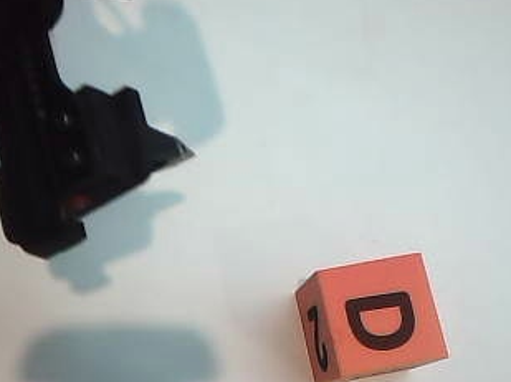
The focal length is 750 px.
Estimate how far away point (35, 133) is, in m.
0.214
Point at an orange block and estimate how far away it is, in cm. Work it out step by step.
Position in the image: (374, 318)
Opposite edges: (302, 332), (435, 305)
Size in pixels = √((435 - 302)² + (332 - 305)²) = 136 px
True size ≈ 6.7 cm
Distance from the camera = focal length × true size / size in pixels = 750 × 6.7 / 136 = 36.9 cm
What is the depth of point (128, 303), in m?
0.385
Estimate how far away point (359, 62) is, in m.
0.432
